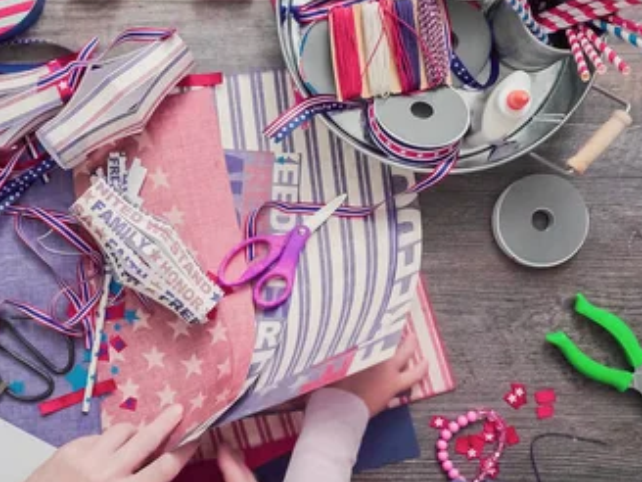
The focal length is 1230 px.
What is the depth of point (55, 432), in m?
1.021
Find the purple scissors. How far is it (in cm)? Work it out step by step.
Location: (276, 257)
Endpoints: (226, 287), (345, 194)
Size in pixels = sqrt((345 - 226)^2 + (287 - 194)^2) = 151 px
True size: about 12.3 cm
Depth = focal length * true size / size in pixels = 1230 * 12.3 / 151 = 100.2 cm
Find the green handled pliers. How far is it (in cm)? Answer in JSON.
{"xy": [627, 379], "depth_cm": 103.0}
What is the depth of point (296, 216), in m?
1.019
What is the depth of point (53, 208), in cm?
103.3
